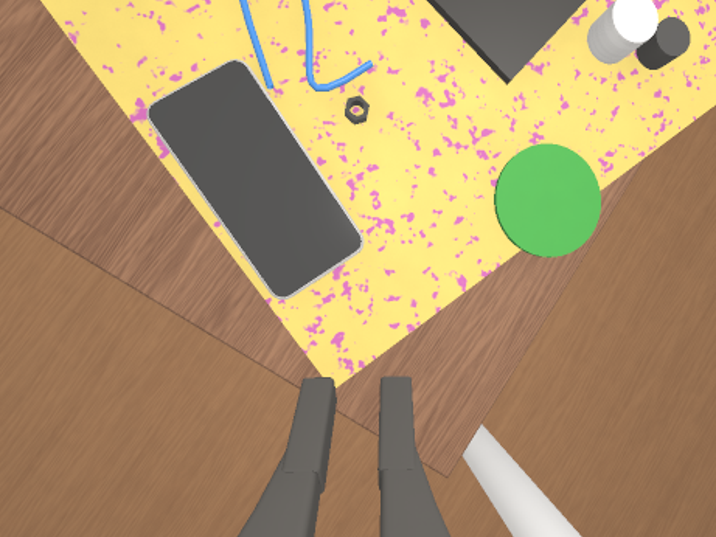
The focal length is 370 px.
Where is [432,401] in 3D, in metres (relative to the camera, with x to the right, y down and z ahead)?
(0.059, 0.102, 0.279)

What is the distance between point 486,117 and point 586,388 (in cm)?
110.1

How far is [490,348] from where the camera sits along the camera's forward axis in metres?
0.280

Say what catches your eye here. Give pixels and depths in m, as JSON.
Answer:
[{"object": "cap", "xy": [665, 44], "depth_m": 0.261}, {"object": "phone", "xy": [257, 177], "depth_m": 0.265}, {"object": "cylinder", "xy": [623, 27], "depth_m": 0.251}, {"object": "nut", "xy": [359, 103], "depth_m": 0.271}, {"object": "coaster", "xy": [547, 200], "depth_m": 0.275}]

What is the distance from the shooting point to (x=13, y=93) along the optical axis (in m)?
0.272

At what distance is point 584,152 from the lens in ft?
0.920

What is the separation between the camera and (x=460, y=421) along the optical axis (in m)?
0.279

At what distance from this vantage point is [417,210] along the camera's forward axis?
0.276 meters

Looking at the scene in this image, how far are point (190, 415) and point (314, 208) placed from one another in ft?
3.145

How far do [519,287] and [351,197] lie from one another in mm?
148

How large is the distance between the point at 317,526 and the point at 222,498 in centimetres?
26.3

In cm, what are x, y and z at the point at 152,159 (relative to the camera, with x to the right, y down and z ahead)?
(-13.7, -7.5, 27.4)

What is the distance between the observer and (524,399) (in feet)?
3.458

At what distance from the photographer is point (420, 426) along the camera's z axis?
0.914 ft

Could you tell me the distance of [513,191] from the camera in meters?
0.274
